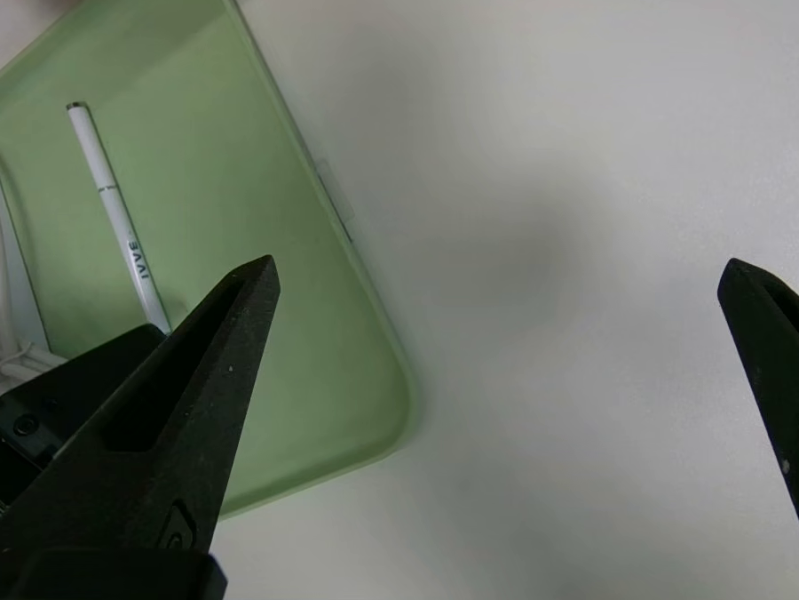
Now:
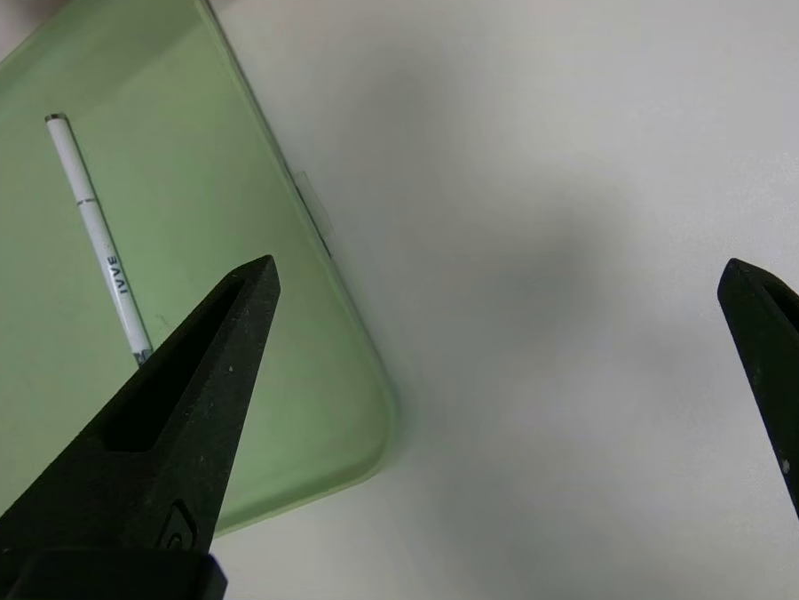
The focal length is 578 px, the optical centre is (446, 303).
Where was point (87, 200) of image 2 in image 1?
[108, 187]
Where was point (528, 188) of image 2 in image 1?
[544, 175]
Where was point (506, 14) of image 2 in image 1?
[524, 9]
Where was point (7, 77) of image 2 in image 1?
[28, 66]
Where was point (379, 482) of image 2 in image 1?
[396, 460]
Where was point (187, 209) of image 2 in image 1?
[209, 196]
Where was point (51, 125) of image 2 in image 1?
[73, 113]
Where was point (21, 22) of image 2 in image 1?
[46, 9]
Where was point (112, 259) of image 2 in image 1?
[133, 244]
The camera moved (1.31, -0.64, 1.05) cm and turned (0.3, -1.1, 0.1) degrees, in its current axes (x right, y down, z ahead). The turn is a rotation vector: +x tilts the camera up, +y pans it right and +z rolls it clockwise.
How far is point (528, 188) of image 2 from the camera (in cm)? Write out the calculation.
In image 1: (544, 175)
Lens distortion: small
With the camera's turn undone = (544, 175) rotated by (-0.3, 1.1, -0.1) degrees = (555, 178)
Shift in x = 555 - 528 = 27 px
Pixels from centre = 555 - 446 = 109 px
Depth = (focal length * move right - pixels from centre * move ahead) / shift = (578 * 1.31 - 109 * 1.05) / 27 = (757.18 - 114.45) / 27 = 642.73 / 27 = 23.8 cm
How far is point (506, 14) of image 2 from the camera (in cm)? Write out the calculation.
In image 1: (524, 9)
Lens distortion: small
With the camera's turn undone = (524, 9) rotated by (-0.3, 1.1, -0.1) degrees = (535, 12)
Shift in x = 535 - 506 = 29 px
Pixels from centre = 535 - 446 = 89 px
Depth = (focal length * move right - pixels from centre * move ahead) / shift = (578 * 1.31 - 89 * 1.05) / 29 = (757.18 - 93.45) / 29 = 663.73 / 29 = 22.9 cm
